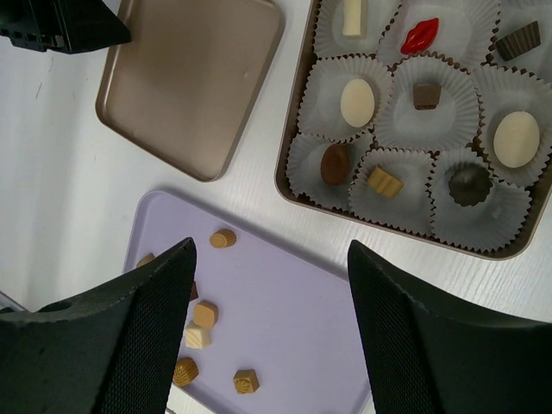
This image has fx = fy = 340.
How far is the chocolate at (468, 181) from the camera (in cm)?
26.4
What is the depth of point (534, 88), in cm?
22.5
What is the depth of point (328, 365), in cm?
33.5
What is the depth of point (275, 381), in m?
0.36
